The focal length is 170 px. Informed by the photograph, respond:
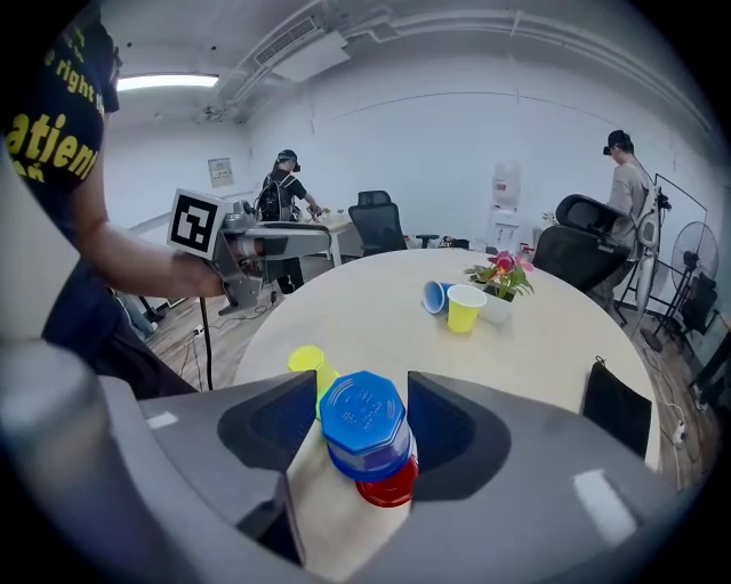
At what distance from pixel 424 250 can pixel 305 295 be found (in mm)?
554

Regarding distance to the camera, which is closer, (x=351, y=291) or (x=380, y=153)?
(x=351, y=291)

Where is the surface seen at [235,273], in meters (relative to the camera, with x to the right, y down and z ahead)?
(-0.145, -0.017, 0.168)

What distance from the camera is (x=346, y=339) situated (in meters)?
0.334

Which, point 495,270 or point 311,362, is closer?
point 311,362

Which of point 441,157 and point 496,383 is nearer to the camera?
point 496,383

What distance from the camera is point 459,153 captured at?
1398mm

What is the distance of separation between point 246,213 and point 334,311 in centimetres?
28.8

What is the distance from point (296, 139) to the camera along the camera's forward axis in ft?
6.926

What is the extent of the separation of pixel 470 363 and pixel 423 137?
222.2 cm

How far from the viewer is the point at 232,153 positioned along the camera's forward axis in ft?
7.596

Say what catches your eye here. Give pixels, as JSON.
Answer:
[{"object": "red cup", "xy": [391, 487]}, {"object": "upturned blue cup", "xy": [367, 420]}]

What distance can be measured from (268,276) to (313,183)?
8.975 ft

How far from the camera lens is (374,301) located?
1.441 ft

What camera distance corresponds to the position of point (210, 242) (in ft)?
0.466

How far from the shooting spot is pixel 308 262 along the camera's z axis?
291.8 centimetres

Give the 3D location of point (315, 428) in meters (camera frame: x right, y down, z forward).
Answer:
(-0.066, 0.193, 0.193)

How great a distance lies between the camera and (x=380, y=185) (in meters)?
1.966
